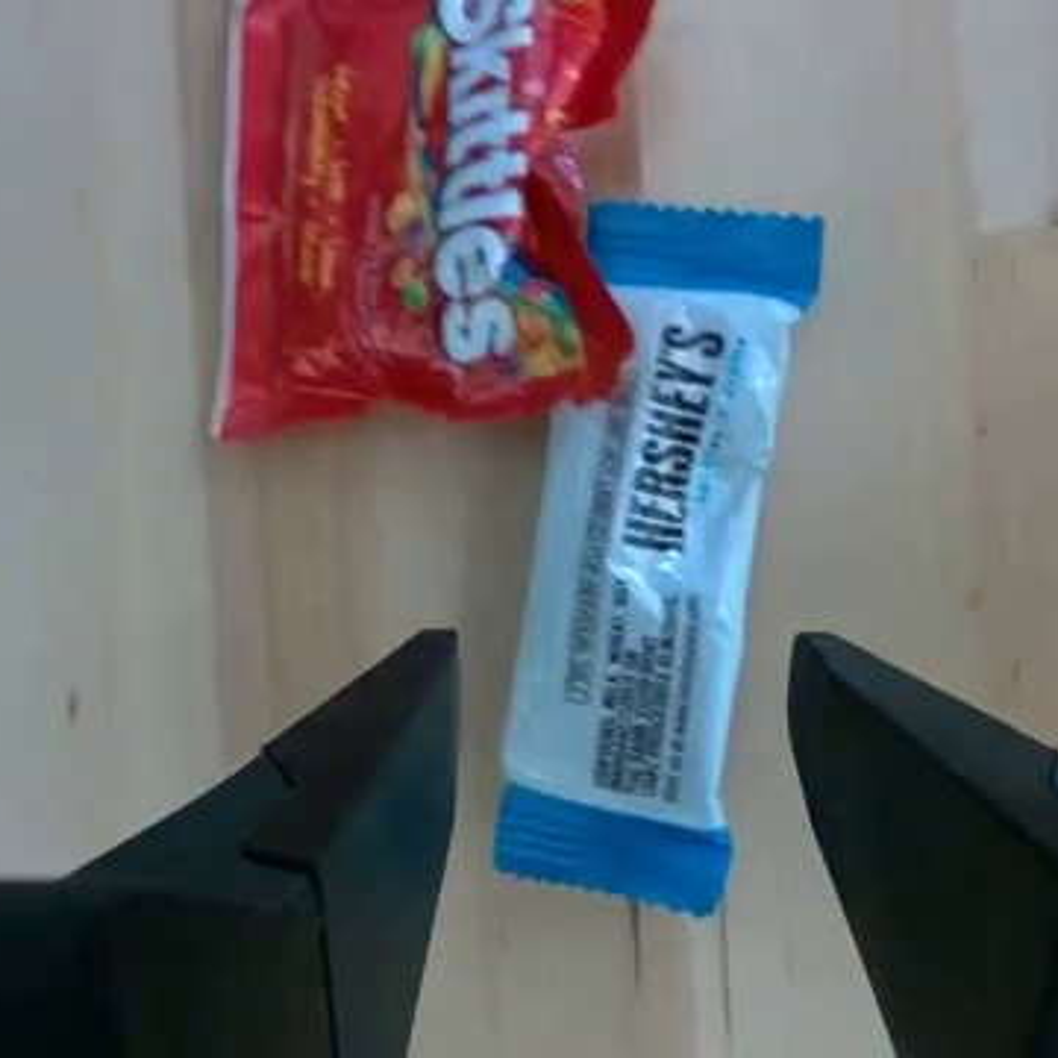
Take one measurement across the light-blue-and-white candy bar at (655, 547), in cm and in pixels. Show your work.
Actual span ≈ 9.3 cm
Edge pixels: (604, 891), (707, 211)
Apparent span = √((707 - 604)² + (891 - 211)²) = 688 px
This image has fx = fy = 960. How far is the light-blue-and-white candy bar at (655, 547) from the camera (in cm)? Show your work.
Distance from the camera = focal length × actual span / apparent span = 960 × 9.3 / 688 = 13.0 cm
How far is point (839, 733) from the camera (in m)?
0.094
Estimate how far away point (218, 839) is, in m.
0.062
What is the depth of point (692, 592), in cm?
12.6
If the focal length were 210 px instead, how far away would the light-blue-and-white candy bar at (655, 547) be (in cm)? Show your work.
Distance from the camera = focal length × actual span / apparent span = 210 × 9.3 / 688 = 2.8 cm
